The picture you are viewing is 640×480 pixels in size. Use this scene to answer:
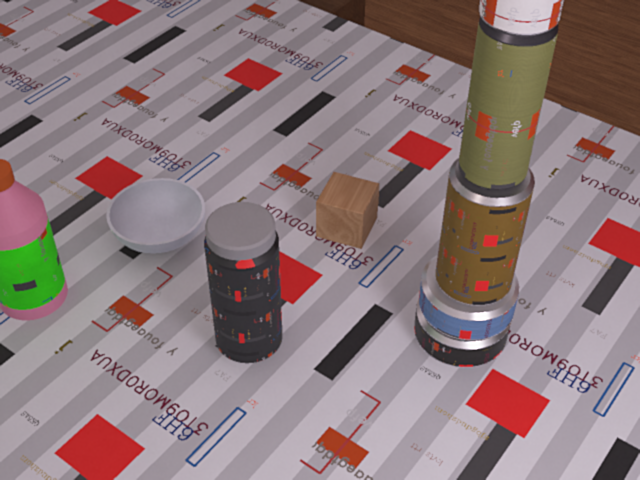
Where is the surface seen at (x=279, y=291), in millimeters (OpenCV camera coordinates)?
(-34, 44, 768)

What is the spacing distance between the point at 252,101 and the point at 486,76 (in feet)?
1.671

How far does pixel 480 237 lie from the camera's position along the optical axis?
27.68 inches

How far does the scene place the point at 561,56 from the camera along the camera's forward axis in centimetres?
228.0

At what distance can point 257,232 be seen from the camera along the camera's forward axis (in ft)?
2.343

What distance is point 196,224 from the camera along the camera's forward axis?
0.886 metres

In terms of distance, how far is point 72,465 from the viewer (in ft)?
2.404

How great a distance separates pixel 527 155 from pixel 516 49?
0.327 ft

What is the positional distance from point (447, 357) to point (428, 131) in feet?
1.115

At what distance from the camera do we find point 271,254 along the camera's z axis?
2.373 feet

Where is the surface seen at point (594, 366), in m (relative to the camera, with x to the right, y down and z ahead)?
(0.245, 0.113, 0.806)

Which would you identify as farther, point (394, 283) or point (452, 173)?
point (394, 283)

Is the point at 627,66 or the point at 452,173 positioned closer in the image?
the point at 452,173

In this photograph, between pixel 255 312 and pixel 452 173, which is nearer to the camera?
pixel 452 173

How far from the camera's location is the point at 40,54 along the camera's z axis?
115.4 cm

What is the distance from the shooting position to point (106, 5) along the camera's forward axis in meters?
1.240

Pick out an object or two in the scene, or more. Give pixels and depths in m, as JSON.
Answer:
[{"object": "jar", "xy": [244, 281], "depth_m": 0.724}]

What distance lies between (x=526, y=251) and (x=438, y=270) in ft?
0.583
